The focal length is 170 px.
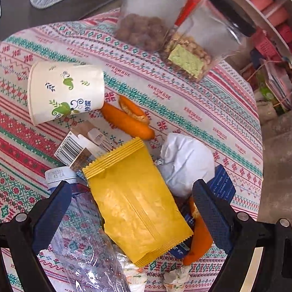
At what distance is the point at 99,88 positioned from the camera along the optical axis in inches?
6.23

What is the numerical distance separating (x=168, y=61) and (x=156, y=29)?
6.5cm

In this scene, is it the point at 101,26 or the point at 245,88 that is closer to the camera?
the point at 101,26

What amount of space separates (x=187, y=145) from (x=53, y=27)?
310 mm

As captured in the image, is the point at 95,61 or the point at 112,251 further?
the point at 95,61

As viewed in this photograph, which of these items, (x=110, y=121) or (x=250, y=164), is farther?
(x=250, y=164)

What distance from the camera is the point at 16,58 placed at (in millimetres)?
164

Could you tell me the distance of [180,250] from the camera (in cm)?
17.9

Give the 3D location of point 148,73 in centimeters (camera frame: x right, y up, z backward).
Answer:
(0.5, 11.7, -25.2)

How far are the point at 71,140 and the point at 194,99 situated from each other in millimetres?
218

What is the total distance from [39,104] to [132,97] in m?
0.133

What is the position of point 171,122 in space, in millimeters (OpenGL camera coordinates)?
(39, 35, -249)

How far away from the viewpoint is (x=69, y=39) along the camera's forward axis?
0.225 meters

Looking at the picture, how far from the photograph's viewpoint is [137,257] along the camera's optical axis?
14.8cm

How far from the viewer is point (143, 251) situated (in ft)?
0.483

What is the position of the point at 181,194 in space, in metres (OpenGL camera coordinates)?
(0.041, -0.054, -0.179)

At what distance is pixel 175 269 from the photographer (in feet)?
0.596

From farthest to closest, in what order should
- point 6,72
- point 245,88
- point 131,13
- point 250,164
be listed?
1. point 245,88
2. point 250,164
3. point 131,13
4. point 6,72

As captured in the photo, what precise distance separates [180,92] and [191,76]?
0.154 ft

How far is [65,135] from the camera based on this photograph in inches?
7.00

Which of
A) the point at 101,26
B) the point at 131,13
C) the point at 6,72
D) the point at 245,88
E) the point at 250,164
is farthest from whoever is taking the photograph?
the point at 245,88

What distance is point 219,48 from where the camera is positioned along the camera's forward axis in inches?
8.29

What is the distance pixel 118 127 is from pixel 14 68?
0.180 meters
